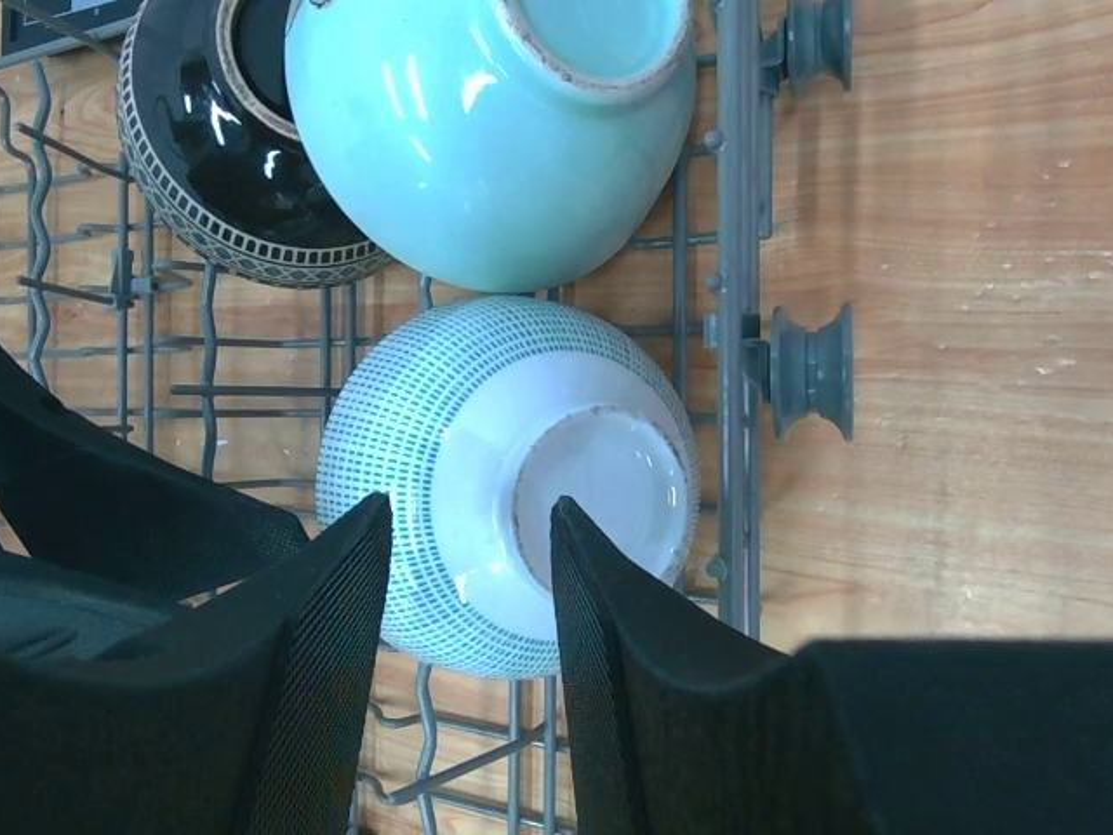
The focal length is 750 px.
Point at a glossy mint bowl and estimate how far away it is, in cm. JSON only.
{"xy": [493, 112], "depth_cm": 16.9}
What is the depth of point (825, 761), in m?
0.032
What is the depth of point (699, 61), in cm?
24.0
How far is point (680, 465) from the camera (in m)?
0.176
